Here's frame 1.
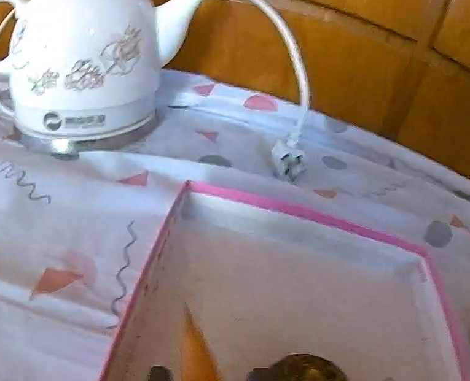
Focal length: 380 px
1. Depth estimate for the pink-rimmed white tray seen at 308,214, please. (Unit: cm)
Depth: 26 centimeters.
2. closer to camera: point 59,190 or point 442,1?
Point 59,190, I think.
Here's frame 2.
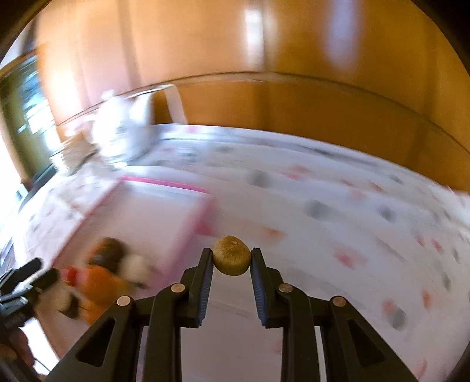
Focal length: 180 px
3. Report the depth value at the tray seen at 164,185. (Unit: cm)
Approximately 26 centimeters.
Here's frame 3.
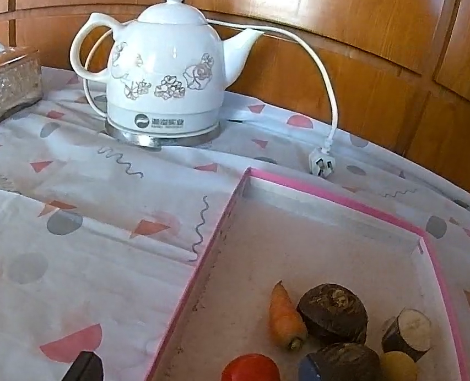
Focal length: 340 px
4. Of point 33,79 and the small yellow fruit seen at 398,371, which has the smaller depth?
I'd say the small yellow fruit seen at 398,371.
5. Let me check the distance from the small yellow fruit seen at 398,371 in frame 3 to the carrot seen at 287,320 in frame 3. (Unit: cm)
Close to 8 centimeters.
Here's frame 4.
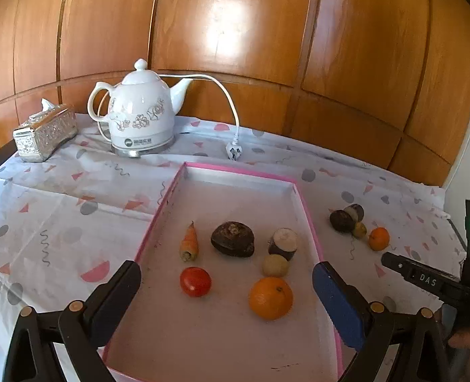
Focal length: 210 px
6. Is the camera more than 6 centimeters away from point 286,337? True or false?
true
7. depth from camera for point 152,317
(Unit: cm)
15 centimeters or so.
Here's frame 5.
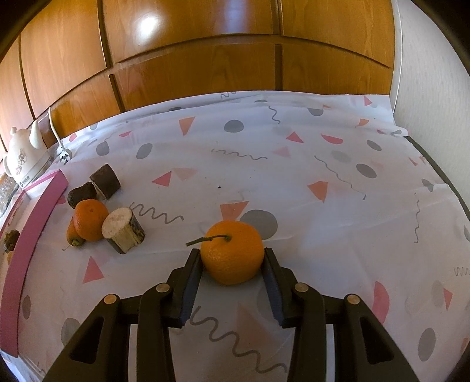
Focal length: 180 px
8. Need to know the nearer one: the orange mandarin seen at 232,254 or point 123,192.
The orange mandarin seen at 232,254 is closer.
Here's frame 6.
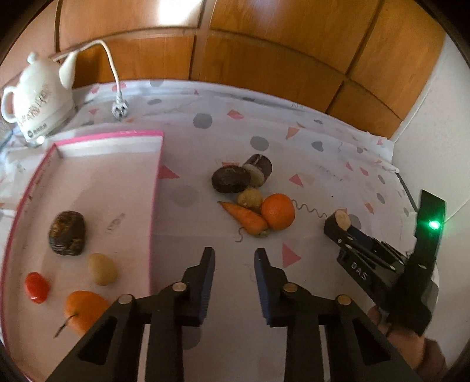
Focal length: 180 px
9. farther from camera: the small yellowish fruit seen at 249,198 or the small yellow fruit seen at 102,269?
Looks like the small yellowish fruit.
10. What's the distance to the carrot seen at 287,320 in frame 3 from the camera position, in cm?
It's roughly 18 centimeters from the lens.
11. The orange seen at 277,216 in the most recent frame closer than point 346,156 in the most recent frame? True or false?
true
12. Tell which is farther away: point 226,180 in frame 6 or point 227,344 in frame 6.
Point 226,180 in frame 6 sits farther back.
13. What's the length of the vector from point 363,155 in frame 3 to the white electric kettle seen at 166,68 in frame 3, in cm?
They're about 30 centimeters apart.
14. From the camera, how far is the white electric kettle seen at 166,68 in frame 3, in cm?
It's roughly 34 centimeters from the lens.
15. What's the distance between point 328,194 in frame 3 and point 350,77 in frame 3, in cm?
~25 centimeters
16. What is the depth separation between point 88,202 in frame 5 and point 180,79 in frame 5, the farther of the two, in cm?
by 19 centimeters
